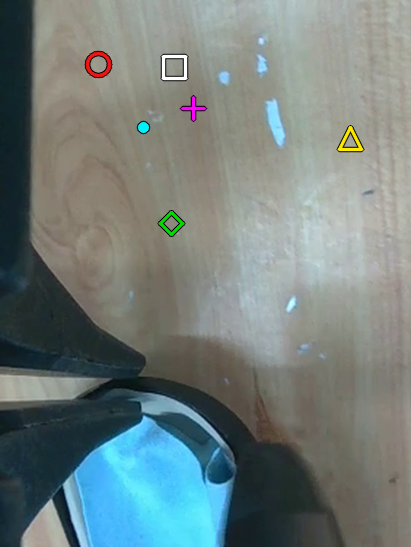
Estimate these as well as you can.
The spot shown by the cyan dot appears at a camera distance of 14 cm.
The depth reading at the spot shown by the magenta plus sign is 14 cm.
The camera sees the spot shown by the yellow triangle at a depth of 13 cm.
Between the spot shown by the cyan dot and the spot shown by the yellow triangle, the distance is 4 cm.
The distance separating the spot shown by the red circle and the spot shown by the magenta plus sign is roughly 2 cm.
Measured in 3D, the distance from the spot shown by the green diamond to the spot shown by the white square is 3 cm.
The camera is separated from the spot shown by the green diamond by 14 cm.
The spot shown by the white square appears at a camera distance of 14 cm.
